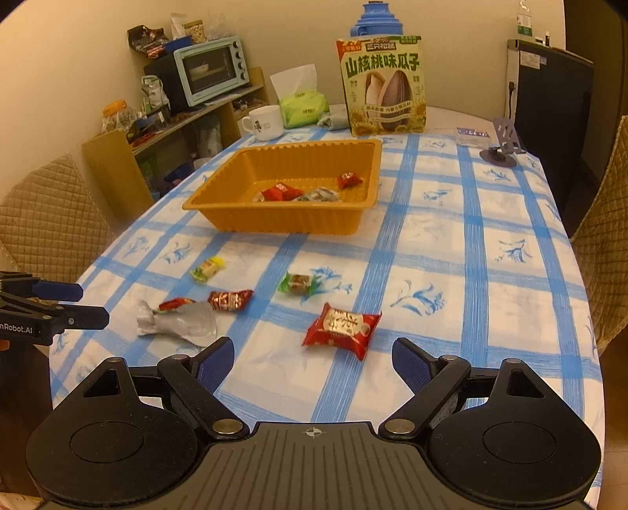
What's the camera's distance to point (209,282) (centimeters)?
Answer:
36.8 cm
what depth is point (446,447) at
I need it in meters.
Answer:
0.048 m
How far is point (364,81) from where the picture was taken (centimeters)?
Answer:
54.9 cm
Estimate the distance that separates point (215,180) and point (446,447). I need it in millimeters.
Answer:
484 mm
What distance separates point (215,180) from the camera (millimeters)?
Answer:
453 mm
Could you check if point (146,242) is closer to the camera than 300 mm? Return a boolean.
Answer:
false
